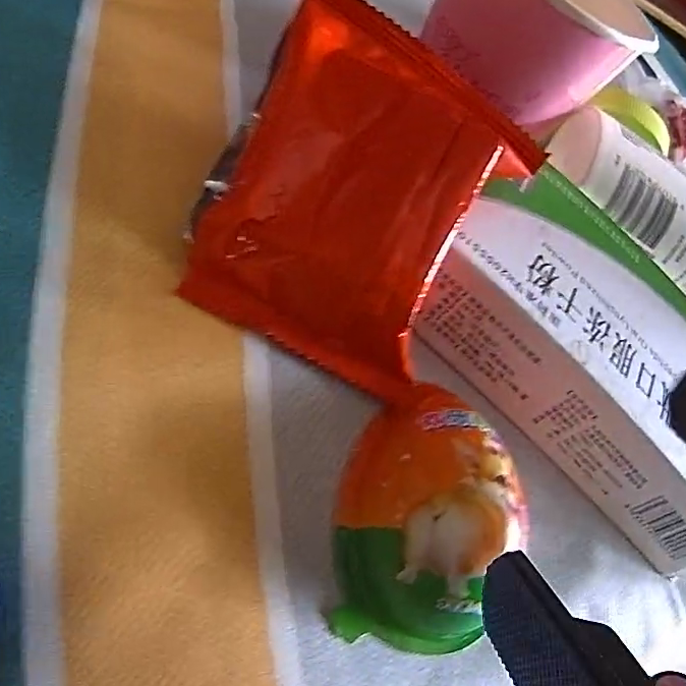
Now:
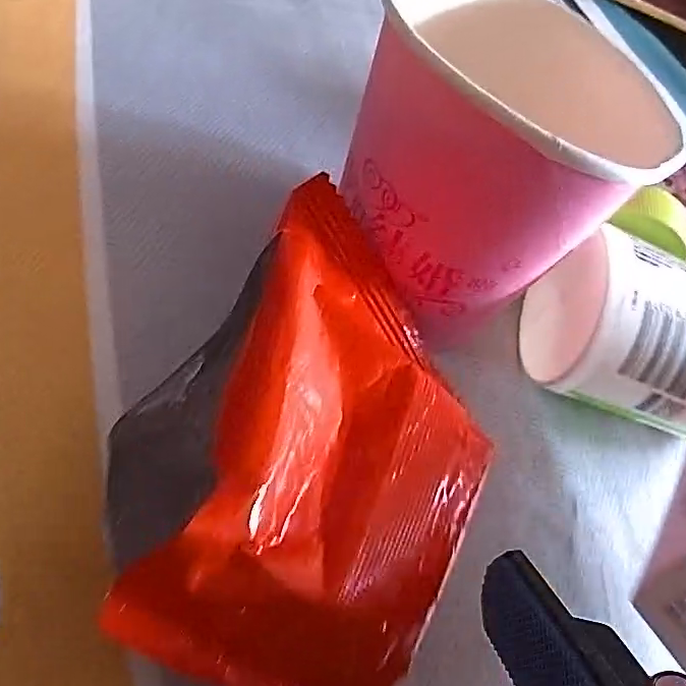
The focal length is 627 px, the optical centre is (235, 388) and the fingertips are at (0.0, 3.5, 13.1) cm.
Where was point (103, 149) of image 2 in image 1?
[234, 1]
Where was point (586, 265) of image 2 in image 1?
[584, 127]
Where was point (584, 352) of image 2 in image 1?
[579, 186]
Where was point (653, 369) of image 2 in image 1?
[629, 215]
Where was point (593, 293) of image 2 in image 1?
[587, 147]
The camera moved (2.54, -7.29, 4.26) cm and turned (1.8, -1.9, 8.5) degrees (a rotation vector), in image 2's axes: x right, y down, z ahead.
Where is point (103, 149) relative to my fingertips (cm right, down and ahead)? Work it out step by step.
In image 1: (234, 1)
Lens distortion: too large to triangulate
Depth ≈ 18.0 cm
Right of the camera ≈ -4.1 cm
Down from the camera ≈ -7.4 cm
Offset = (right, down, depth) - fingertips = (-4.1, -7.4, 18.0) - (0.0, 3.5, 13.1) = (-4.1, -10.9, 4.9) cm
Between the fingers? no
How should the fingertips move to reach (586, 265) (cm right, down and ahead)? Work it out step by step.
In image 1: (584, 127)
Lens distortion: too large to triangulate
Depth ≈ 14.1 cm
Right of the camera ≈ 9.1 cm
Down from the camera ≈ -3.2 cm
Offset = (right, down, depth) - fingertips = (9.1, -3.2, 14.1) - (0.0, 3.5, 13.1) = (9.1, -6.7, 1.0) cm
Between the fingers? no
